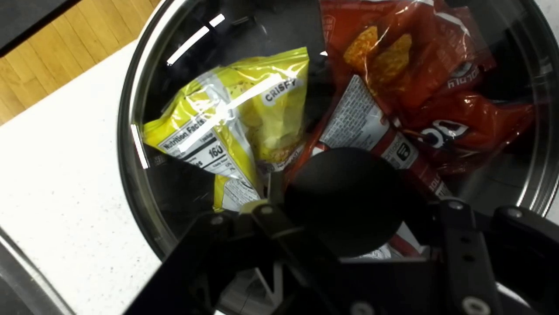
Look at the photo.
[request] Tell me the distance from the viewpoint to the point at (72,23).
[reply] 110.3 cm.
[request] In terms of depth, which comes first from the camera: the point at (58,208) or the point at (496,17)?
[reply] The point at (496,17).
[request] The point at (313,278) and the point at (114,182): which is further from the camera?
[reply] The point at (114,182).
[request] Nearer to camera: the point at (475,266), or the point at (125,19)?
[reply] The point at (475,266).
